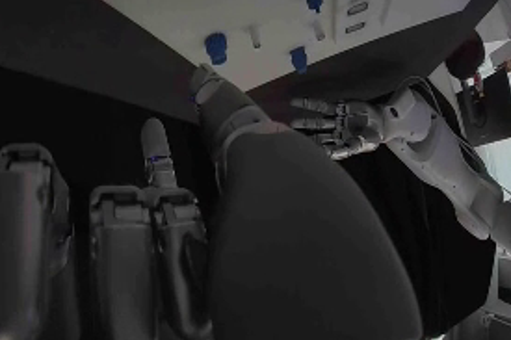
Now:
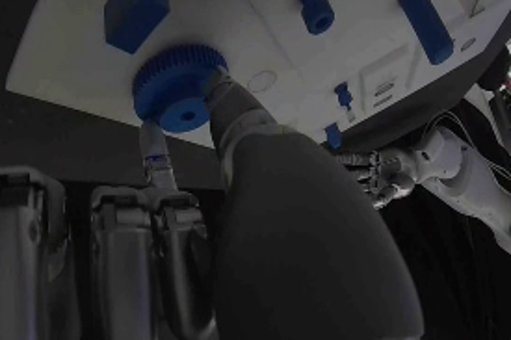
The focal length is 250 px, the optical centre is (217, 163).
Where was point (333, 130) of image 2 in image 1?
[299, 56]
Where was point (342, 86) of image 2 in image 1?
out of view
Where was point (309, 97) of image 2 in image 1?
out of view
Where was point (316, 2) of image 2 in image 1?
out of view
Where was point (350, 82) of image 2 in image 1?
out of view
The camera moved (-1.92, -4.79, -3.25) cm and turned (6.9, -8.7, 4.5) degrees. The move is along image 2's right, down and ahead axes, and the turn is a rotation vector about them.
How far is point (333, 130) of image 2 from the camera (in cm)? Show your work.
Match in image 1: (299, 56)
Lens distortion: too large to triangulate
Estimated depth: about 31.3 cm
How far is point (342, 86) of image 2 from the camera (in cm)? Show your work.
Match in image 1: out of view, so can't triangulate
Estimated depth: about 21.9 cm
